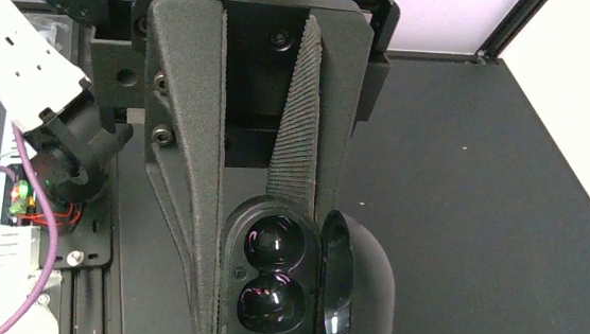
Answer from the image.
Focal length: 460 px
Point (294, 280) sits four inches from the camera.
The camera depth at point (471, 113) is thirty-one inches.
Measured from the camera, point (271, 78) is six inches away.
The camera depth at point (160, 142) is six inches.
